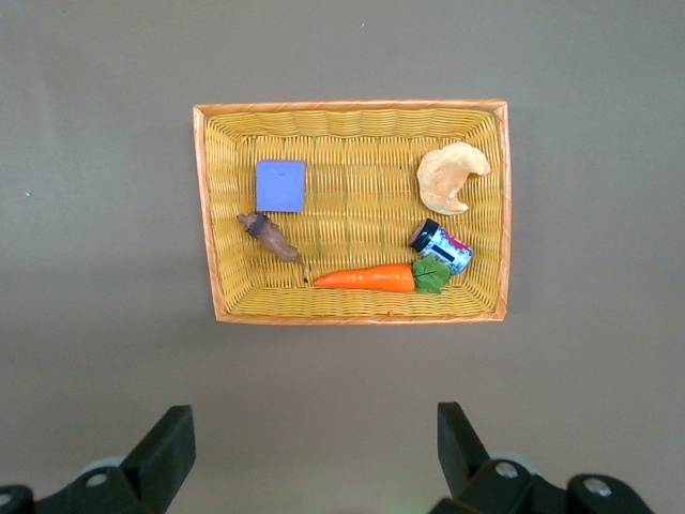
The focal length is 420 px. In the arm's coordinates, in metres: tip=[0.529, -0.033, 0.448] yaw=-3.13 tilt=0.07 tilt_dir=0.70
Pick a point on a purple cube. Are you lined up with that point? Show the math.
Purple cube: pixel (279, 177)
Where the gripper would land: (350, 251)
Error right in the picture: about -0.088 m
Error up in the picture: about 0.104 m
Picture right, in the arm's axes = (cos(yaw), sin(yaw)) = (cos(-3.13), sin(-3.13)) = (-1.000, -0.012)
Picture up, in the arm's axes = (-sin(yaw), cos(yaw)) = (0.012, -1.000)
Move = error right * picture right + error up * picture up = -0.088 * (-1.000, -0.012) + 0.104 * (0.012, -1.000) = (0.089, -0.103) m
Goal = tip + move = (0.529, -0.033) + (0.089, -0.103) = (0.618, -0.136) m
Distance to move = sqrt(0.089^2 + (-0.103)^2) = 0.136 m
Lined up (within 0.02 m)? 0.136 >= 0.02, so no
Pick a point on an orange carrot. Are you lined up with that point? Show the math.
Orange carrot: pixel (389, 277)
Where the gripper would land: (350, 251)
Error right in the picture: about 0.054 m
Error up in the picture: about -0.034 m
Picture right, in the arm's axes = (cos(yaw), sin(yaw)) = (cos(-3.13), sin(-3.13)) = (-1.000, -0.012)
Picture up, in the arm's axes = (-sin(yaw), cos(yaw)) = (0.012, -1.000)
Move = error right * picture right + error up * picture up = 0.054 * (-1.000, -0.012) + (-0.034) * (0.012, -1.000) = (-0.054, 0.033) m
Goal = tip + move = (0.529, -0.033) + (-0.054, 0.033) = (0.475, 0.000) m
Distance to move = sqrt((-0.054)^2 + 0.033^2) = 0.063 m
Lined up (within 0.02 m)? 0.063 >= 0.02, so no
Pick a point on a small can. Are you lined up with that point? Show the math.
Small can: pixel (431, 240)
Where the gripper would land: (350, 251)
Error right in the picture: about 0.109 m
Error up in the picture: about 0.020 m
Picture right, in the arm's axes = (cos(yaw), sin(yaw)) = (cos(-3.13), sin(-3.13)) = (-1.000, -0.012)
Picture up, in the arm's axes = (-sin(yaw), cos(yaw)) = (0.012, -1.000)
Move = error right * picture right + error up * picture up = 0.109 * (-1.000, -0.012) + 0.020 * (0.012, -1.000) = (-0.109, -0.021) m
Goal = tip + move = (0.529, -0.033) + (-0.109, -0.021) = (0.420, -0.054) m
Distance to move = sqrt((-0.109)^2 + (-0.021)^2) = 0.111 m
Lined up (within 0.02 m)? 0.111 >= 0.02, so no
